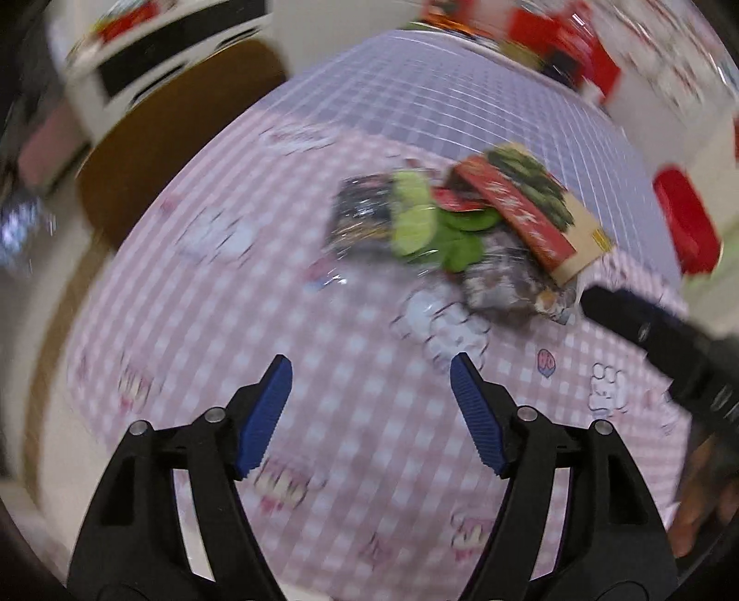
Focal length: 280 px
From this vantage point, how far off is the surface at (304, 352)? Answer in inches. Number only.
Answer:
7.9
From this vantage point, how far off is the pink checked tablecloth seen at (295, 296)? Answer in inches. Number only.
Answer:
8.7
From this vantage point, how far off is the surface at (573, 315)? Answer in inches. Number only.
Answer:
9.5
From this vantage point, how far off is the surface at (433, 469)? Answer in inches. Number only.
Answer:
6.8
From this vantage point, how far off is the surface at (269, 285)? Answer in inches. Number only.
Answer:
8.7
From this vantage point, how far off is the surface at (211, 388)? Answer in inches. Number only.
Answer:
7.1
